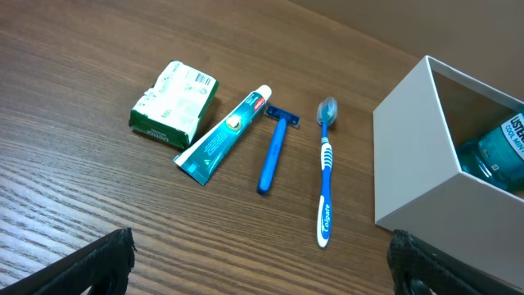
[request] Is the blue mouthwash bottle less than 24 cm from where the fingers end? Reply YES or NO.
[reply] NO
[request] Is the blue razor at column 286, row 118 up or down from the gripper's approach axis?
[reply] down
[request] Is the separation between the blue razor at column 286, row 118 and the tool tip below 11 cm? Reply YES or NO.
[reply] NO
